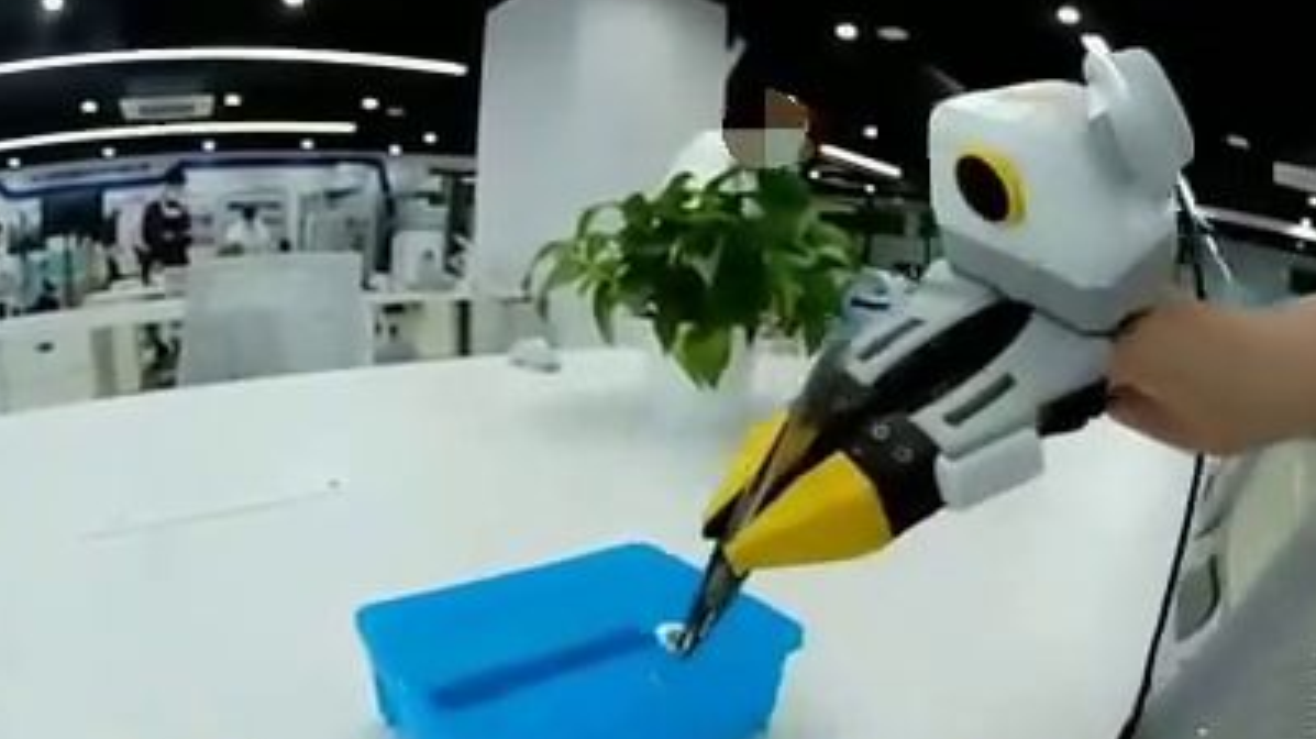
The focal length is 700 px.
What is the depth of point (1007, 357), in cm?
18.3
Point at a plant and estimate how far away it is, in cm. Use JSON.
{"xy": [733, 255], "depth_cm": 73.8}
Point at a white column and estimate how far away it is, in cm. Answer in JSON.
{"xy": [601, 70], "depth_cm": 293.7}
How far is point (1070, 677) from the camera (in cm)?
32.1
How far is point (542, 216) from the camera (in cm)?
321.2
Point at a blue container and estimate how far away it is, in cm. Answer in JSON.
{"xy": [535, 697], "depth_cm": 31.7}
